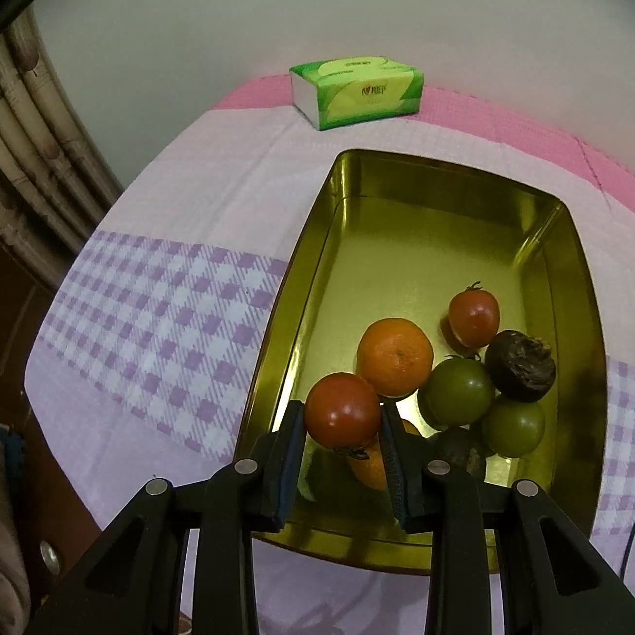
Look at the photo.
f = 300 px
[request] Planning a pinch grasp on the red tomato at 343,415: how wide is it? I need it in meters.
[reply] 0.028
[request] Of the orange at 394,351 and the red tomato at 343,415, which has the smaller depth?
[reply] red tomato
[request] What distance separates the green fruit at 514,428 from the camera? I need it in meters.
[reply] 0.126
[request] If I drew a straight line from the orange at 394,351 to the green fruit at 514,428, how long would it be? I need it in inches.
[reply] 2.9
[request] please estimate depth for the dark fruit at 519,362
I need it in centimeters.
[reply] 12.1
